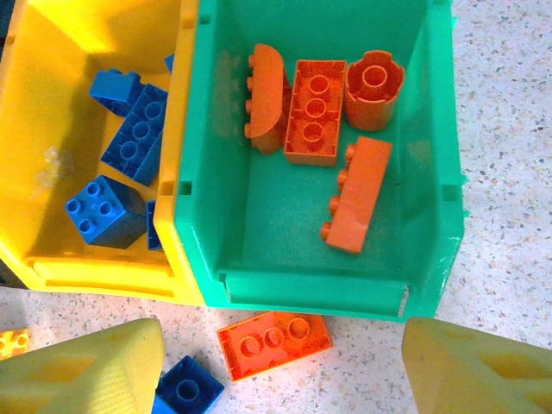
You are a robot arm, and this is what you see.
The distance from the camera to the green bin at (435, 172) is one hundred thirty-six millimetres.
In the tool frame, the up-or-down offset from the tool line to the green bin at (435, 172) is twenty-six millimetres up.
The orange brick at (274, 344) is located one hundred twenty millimetres from the end effector's fingertips.
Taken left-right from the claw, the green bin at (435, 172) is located sixty-two millimetres to the right.
